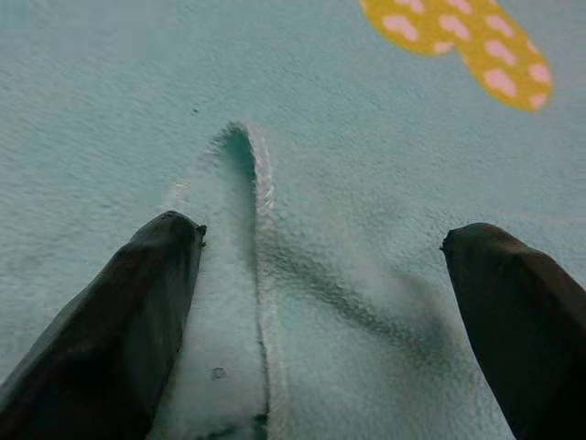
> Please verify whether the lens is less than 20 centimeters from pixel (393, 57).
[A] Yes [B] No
[A]
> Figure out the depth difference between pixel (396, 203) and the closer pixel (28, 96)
2.4 centimeters
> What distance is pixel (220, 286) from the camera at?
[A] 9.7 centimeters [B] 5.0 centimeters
[A]
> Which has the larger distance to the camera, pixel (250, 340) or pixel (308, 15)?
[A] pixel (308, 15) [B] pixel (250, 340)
[A]
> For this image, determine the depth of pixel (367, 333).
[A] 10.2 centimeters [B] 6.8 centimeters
[A]
